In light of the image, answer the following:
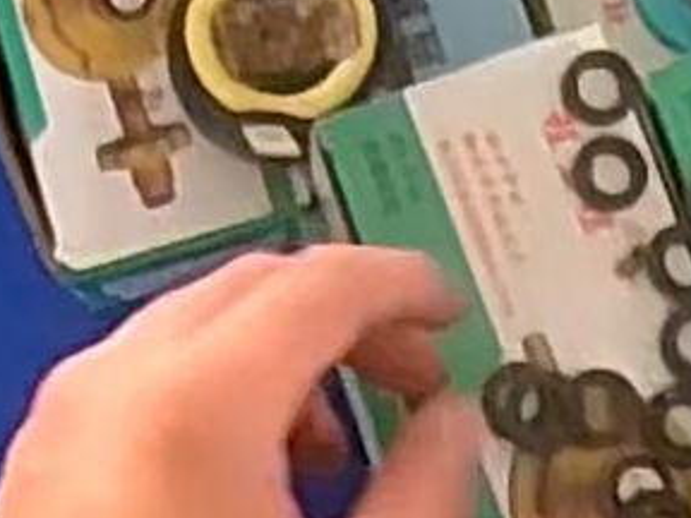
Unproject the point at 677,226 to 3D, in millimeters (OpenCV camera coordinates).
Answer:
(78, -8, 433)

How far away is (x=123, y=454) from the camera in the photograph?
32.5 centimetres

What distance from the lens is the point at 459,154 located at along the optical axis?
0.434 m

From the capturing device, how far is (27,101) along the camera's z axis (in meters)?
0.520

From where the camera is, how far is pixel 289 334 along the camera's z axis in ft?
1.122

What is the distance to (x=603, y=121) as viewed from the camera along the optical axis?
0.435 meters

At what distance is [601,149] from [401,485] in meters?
0.120

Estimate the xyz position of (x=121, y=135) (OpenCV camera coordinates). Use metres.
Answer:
(-0.063, -0.034, 0.511)

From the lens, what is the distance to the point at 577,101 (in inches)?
17.15

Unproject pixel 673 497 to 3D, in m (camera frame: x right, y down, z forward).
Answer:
(0.074, 0.054, 0.424)

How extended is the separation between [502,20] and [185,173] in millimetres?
101

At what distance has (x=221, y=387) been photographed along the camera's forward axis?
33.2 cm

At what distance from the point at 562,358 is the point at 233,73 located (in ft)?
0.377

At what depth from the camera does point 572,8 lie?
52.1 centimetres

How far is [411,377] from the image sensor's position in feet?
1.295

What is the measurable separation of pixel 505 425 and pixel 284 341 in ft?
0.319
